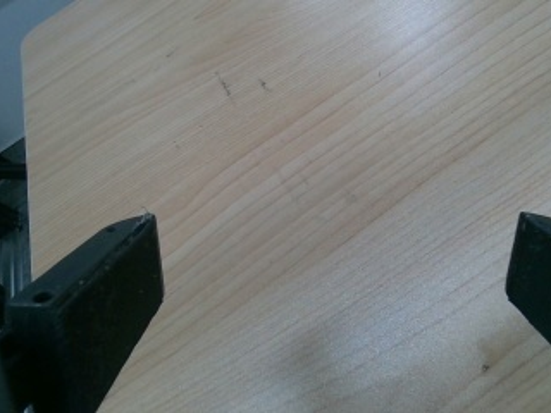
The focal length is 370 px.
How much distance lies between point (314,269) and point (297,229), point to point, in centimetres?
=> About 2.1 cm.
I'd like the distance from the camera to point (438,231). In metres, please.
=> I'd say 0.143 m.
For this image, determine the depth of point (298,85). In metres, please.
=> Close to 0.212 m.
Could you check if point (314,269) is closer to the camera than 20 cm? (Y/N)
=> Y
